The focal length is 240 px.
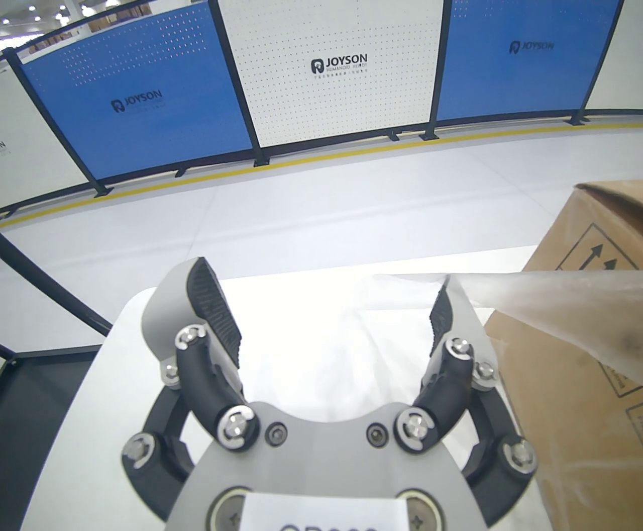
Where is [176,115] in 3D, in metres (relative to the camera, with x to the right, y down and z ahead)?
(-1.112, -1.102, 1.689)

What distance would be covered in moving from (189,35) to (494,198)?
213.9 cm

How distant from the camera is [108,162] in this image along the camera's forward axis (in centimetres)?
182.5

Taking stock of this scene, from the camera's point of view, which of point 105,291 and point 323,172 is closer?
point 105,291

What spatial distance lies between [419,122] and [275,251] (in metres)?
1.720

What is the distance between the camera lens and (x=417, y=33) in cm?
156.1

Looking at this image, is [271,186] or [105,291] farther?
[271,186]

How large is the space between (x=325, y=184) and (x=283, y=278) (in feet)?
4.883

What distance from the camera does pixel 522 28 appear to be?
1542 millimetres

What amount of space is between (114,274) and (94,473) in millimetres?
1423

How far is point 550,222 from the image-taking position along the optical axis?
1.218 m

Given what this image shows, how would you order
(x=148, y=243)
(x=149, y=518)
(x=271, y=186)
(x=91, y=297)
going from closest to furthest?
(x=149, y=518) → (x=91, y=297) → (x=148, y=243) → (x=271, y=186)

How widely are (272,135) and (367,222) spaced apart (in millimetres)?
1192

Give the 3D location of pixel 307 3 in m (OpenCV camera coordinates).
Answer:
(-0.126, -1.646, 1.392)

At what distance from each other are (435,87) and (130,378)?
2432 mm

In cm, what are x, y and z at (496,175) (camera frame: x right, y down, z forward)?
(114.2, -61.1, 157.7)

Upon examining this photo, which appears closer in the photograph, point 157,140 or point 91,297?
point 91,297

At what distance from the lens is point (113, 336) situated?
28.1 cm

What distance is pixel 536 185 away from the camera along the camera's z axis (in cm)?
145.8

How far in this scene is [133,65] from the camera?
143.6 centimetres

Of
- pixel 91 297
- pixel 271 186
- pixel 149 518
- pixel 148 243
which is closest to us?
pixel 149 518

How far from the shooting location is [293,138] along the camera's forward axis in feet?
6.433

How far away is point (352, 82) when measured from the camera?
1741 mm
